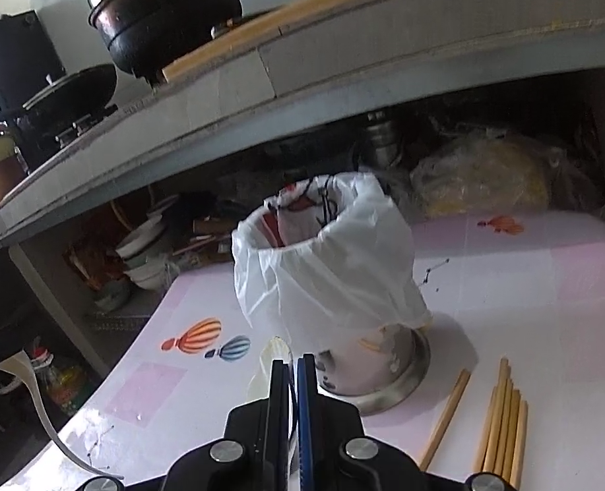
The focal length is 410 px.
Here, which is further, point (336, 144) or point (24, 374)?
point (336, 144)

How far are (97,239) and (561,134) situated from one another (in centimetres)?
125.5

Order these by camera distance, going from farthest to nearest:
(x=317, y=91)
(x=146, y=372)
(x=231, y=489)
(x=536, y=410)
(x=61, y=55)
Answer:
(x=61, y=55)
(x=146, y=372)
(x=317, y=91)
(x=536, y=410)
(x=231, y=489)

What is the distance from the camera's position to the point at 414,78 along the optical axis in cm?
37.5

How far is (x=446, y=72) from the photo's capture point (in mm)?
358

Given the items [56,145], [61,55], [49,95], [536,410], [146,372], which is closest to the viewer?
[536,410]

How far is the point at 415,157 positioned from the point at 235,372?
22.80 inches

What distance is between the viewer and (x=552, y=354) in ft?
0.931

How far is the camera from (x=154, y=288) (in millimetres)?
960

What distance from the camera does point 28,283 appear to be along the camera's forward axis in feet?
3.458

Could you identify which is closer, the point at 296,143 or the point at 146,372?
the point at 146,372

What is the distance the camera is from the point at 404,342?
1.053ft

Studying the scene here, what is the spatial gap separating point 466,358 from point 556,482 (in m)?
0.144

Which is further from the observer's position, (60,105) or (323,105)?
(60,105)

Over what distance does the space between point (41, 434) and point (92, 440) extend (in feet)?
3.945

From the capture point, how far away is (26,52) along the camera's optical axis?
1.044m

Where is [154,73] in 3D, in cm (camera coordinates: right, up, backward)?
(-26.7, 31.9, -66.0)

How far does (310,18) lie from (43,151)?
0.834 m

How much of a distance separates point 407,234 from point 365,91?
199 mm

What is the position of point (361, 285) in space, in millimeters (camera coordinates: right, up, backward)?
(38, -26, -261)

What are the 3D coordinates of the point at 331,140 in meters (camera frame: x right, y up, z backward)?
(0.067, 0.239, -0.904)

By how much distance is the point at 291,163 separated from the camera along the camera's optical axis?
910mm

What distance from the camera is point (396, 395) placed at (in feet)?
1.032
